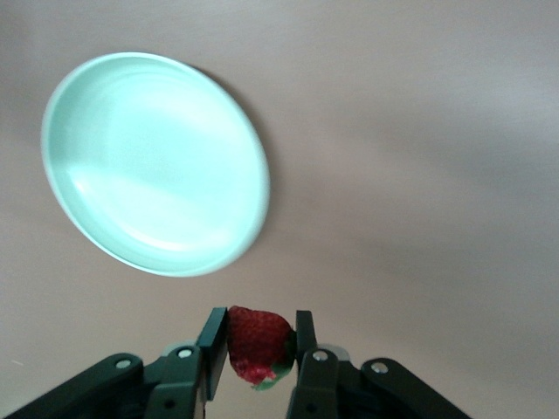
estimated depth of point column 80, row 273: 38.2 cm
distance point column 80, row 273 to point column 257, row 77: 29.7 cm
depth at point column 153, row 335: 40.6 cm
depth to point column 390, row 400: 9.7 cm
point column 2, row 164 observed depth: 33.7 cm
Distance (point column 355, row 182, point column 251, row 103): 11.1 cm
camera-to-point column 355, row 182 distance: 29.4 cm
